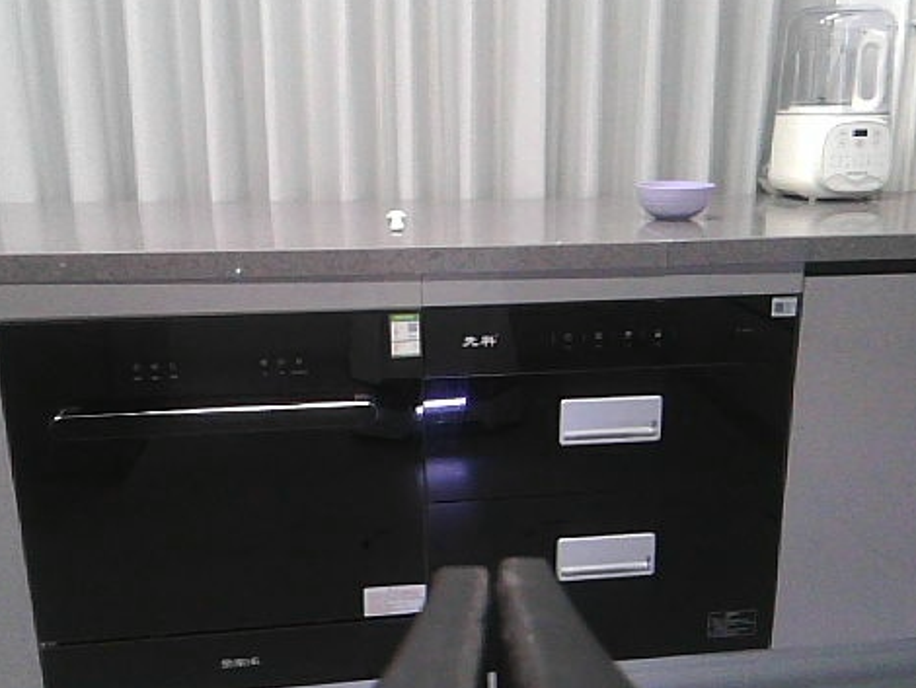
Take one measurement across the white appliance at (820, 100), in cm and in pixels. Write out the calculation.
True span: about 21.1 cm
Opposite edges: (779, 97), (888, 106)
Apparent span = sqrt((888 - 779)^2 + (106 - 97)^2) = 109 px
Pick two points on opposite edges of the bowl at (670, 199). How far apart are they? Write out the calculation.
True span: about 11.0 cm
Opposite edges: (640, 199), (708, 199)
Apparent span = 708 - 640 = 68 px
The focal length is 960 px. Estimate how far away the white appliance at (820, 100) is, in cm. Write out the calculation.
Distance from the camera = focal length * true span / apparent span = 960 * 21.1 / 109 = 185.8 cm
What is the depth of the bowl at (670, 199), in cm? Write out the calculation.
Distance from the camera = focal length * true span / apparent span = 960 * 11.0 / 68 = 155.3 cm
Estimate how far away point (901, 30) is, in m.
1.987
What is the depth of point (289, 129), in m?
1.919
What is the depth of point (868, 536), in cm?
162.3
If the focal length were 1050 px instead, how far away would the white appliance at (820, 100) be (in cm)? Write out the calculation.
Distance from the camera = focal length * true span / apparent span = 1050 * 21.1 / 109 = 203.3 cm
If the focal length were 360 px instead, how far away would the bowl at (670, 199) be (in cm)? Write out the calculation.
Distance from the camera = focal length * true span / apparent span = 360 * 11.0 / 68 = 58.2 cm
